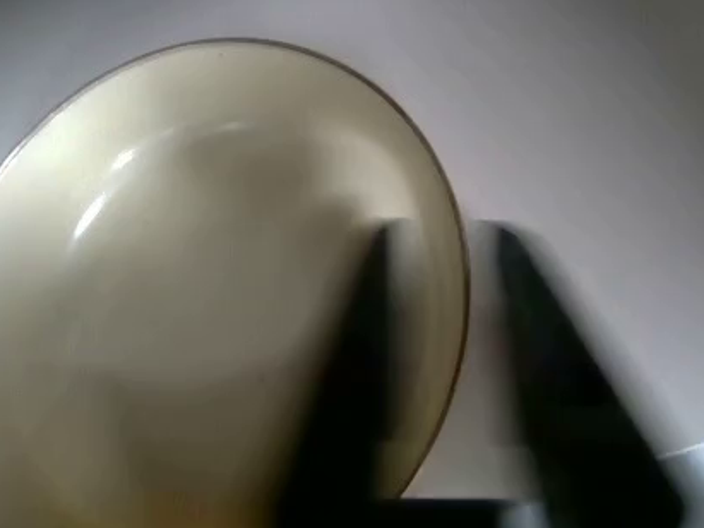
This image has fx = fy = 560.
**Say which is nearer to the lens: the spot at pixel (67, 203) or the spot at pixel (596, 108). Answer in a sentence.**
Looking at the spot at pixel (67, 203) and the spot at pixel (596, 108), the camera sits closer to the spot at pixel (596, 108).

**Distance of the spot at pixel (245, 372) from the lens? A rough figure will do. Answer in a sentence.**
Measured from the camera, the spot at pixel (245, 372) is 16 cm away.

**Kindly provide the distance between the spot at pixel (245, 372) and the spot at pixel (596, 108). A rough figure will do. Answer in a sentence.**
In the real scene, the spot at pixel (245, 372) and the spot at pixel (596, 108) are separated by 12 cm, point to point.

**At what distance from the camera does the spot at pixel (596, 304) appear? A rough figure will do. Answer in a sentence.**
The camera is separated from the spot at pixel (596, 304) by 15 cm.

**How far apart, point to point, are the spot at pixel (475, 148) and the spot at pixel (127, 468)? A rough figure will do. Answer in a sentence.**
A string stretched from the spot at pixel (475, 148) to the spot at pixel (127, 468) would measure 13 cm.

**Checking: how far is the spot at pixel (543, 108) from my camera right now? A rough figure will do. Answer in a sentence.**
From the viewpoint of this photo, the spot at pixel (543, 108) is 15 cm away.

